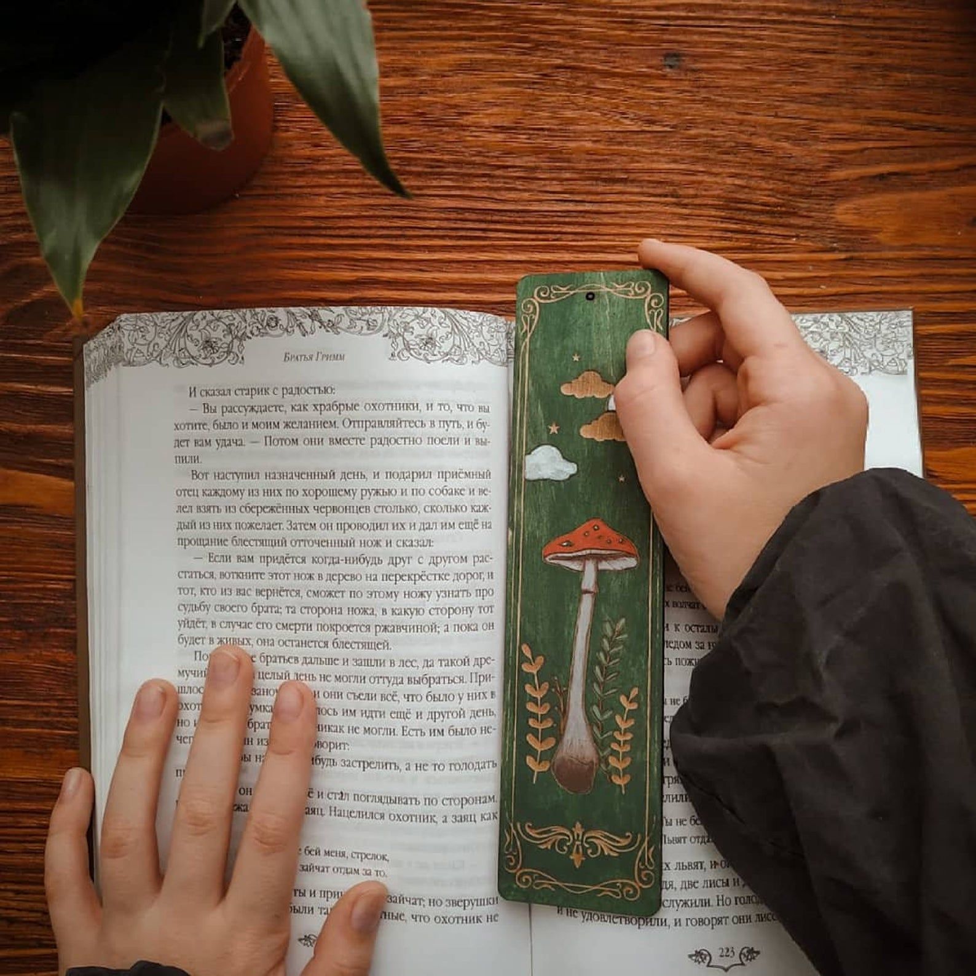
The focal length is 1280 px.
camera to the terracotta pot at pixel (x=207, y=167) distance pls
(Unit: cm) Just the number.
36.9
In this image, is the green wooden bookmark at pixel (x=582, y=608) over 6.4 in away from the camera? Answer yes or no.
Yes
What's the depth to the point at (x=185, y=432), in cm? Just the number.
38.6
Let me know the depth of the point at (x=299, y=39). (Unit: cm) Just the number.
28.1
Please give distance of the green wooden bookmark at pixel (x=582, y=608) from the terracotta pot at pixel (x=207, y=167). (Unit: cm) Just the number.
16.7
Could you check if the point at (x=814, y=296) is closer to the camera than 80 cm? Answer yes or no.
Yes
